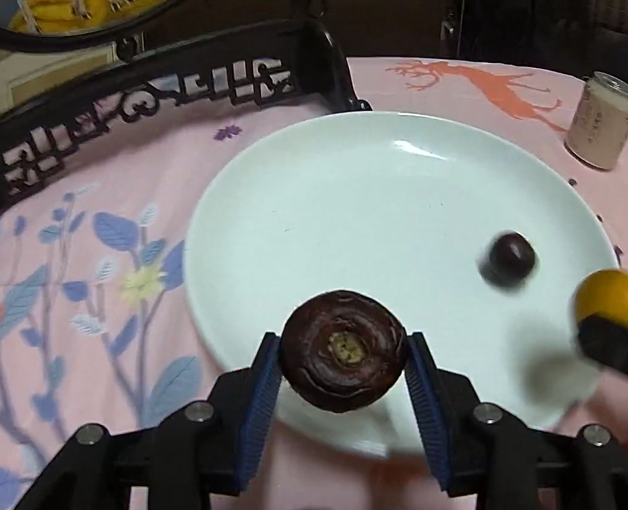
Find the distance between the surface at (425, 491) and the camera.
about 13.8 cm
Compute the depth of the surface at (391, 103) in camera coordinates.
about 36.7 cm
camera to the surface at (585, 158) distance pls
about 30.1 cm
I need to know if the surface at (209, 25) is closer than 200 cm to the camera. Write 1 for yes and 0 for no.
1
